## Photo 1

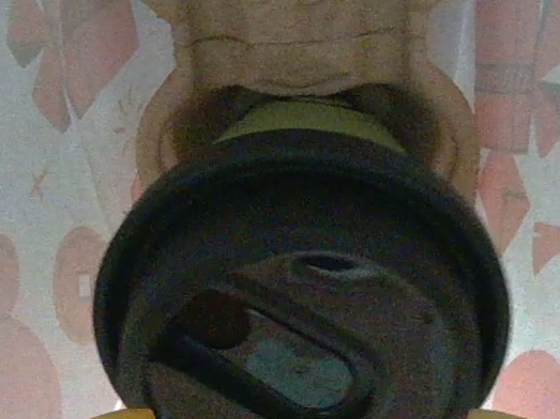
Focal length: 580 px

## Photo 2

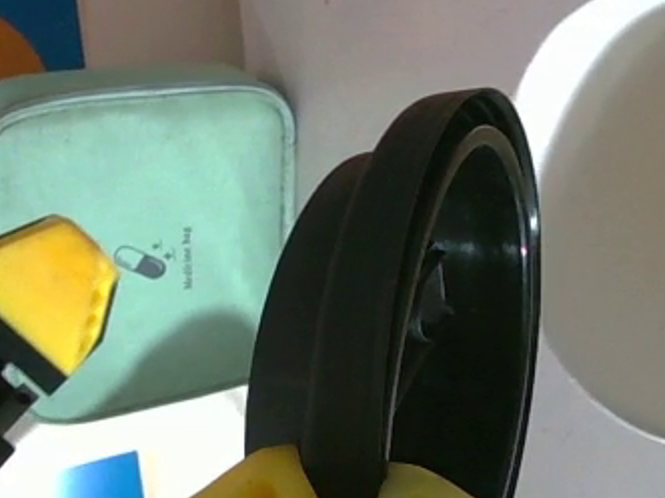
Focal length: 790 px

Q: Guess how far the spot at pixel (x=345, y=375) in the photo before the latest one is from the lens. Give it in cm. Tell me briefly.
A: About 11.0 cm.
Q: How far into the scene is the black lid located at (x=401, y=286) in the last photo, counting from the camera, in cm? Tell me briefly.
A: The depth is 8.6 cm.
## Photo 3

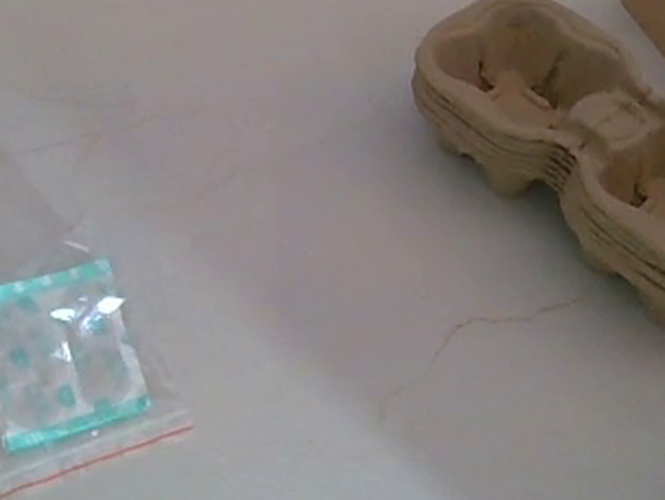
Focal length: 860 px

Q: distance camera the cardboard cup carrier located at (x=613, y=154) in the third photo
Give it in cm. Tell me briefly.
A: It's about 42.6 cm away.
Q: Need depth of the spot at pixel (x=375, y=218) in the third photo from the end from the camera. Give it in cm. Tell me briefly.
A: 10.0 cm.
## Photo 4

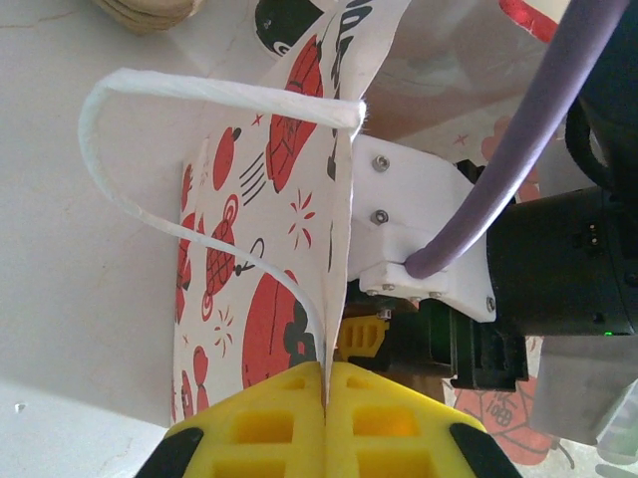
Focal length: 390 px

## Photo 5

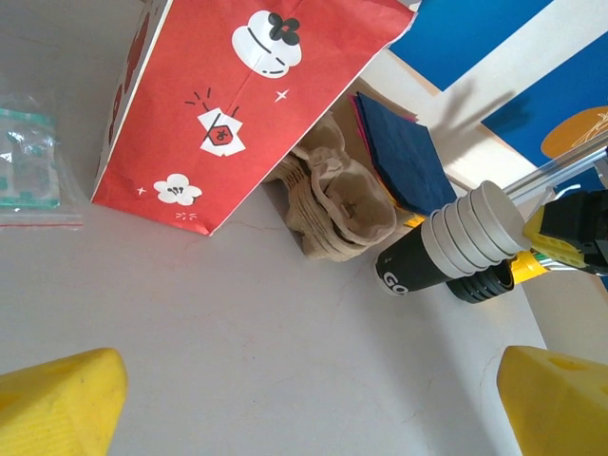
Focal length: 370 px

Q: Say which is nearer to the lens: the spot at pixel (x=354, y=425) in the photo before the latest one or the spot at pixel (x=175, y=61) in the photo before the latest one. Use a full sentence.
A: It looks like the spot at pixel (x=354, y=425) in the photo before the latest one is nearer.
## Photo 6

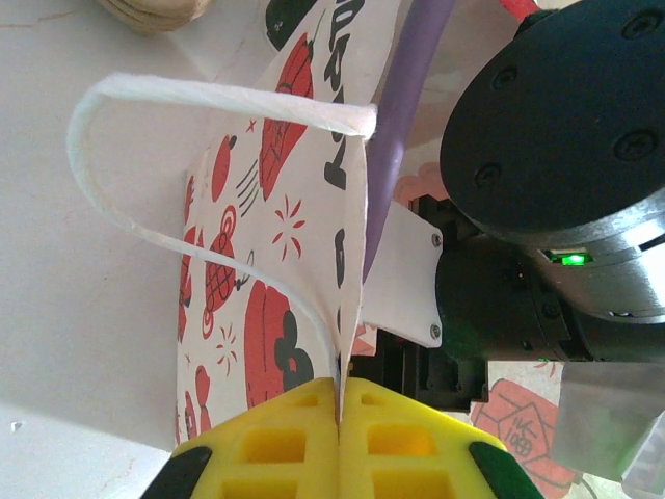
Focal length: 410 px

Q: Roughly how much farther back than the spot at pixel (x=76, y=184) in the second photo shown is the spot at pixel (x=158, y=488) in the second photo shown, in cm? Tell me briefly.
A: About 25.0 cm further away.
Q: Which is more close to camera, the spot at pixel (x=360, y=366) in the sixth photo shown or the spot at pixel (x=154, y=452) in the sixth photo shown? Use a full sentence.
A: That's the spot at pixel (x=360, y=366) in the sixth photo shown.
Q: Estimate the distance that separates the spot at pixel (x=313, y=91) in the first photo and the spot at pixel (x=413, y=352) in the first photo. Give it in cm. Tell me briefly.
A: Around 8.9 cm, point to point.
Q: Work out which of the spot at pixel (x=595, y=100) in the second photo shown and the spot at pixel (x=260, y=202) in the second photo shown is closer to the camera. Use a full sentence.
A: The spot at pixel (x=595, y=100) in the second photo shown sits closer.
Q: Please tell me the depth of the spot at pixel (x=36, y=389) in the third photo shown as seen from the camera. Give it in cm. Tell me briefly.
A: Around 39.7 cm.
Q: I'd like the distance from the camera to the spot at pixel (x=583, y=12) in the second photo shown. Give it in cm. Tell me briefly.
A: Somewhere near 15.3 cm.
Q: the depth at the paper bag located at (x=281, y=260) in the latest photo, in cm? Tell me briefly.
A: I'd say 13.4 cm.
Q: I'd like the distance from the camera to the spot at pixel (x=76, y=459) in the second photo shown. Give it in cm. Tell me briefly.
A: Approximately 74.9 cm.
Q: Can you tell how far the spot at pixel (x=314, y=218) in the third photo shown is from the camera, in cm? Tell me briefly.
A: 47.4 cm.
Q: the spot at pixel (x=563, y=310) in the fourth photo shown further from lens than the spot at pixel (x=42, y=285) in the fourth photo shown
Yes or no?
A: No
